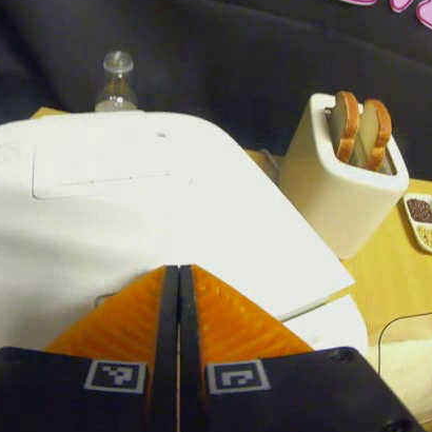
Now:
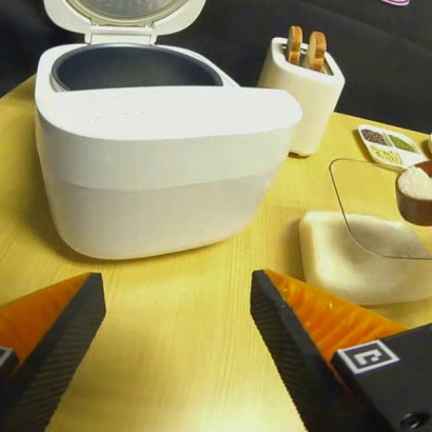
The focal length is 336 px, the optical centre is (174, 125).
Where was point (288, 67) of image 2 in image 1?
[338, 170]
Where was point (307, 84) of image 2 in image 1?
[363, 194]
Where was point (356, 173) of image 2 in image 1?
[401, 268]
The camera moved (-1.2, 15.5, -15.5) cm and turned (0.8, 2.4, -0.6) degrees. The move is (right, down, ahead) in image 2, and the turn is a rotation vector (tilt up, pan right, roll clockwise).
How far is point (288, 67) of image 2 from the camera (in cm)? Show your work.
Match in image 1: (338, 170)
Lens distortion: too large to triangulate
Estimated depth ≈ 48.0 cm
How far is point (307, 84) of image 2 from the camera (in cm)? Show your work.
Match in image 1: (363, 194)
Lens distortion: too large to triangulate
Estimated depth ≈ 47.4 cm
